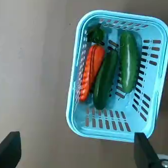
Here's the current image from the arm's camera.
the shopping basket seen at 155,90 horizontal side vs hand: right
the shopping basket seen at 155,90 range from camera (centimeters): 43
